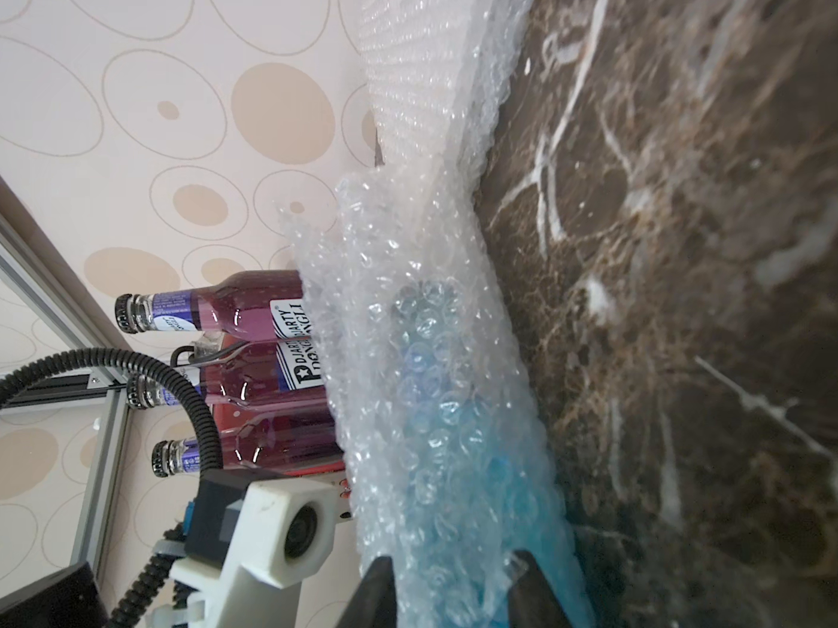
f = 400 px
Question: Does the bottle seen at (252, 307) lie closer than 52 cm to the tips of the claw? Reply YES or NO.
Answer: YES

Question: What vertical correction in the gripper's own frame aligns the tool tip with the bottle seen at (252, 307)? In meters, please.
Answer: Go 0.028 m down.

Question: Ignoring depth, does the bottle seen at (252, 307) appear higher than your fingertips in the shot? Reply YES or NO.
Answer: YES.

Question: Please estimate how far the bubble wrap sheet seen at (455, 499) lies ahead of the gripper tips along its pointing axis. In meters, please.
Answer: Roughly 0.020 m ahead of the tips.

